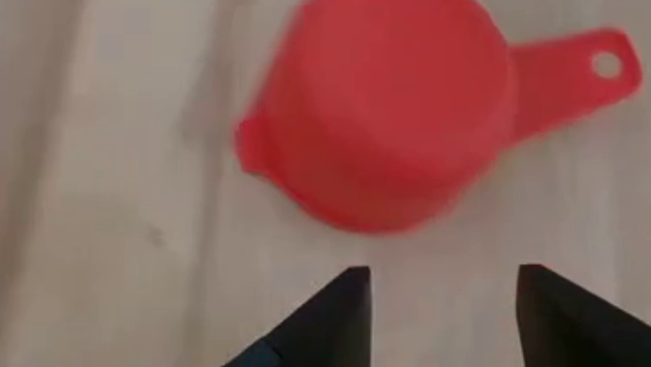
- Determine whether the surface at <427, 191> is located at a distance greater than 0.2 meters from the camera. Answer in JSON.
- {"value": false}
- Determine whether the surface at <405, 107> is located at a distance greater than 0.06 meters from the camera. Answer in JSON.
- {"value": true}
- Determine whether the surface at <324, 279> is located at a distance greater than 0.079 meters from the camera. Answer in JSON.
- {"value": true}
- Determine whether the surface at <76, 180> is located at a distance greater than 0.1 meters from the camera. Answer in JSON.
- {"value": true}
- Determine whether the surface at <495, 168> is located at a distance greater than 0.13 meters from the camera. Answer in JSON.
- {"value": true}
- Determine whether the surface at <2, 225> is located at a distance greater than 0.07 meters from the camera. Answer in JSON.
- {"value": true}
